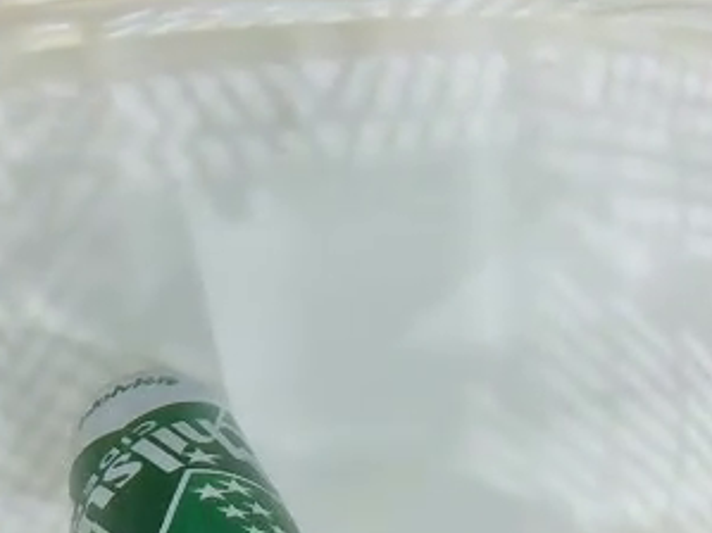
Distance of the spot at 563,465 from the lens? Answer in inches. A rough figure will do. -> 12
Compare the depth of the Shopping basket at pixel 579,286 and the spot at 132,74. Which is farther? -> Shopping basket at pixel 579,286
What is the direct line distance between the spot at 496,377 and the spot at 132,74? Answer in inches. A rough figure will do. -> 6
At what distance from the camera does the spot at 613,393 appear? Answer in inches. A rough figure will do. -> 12
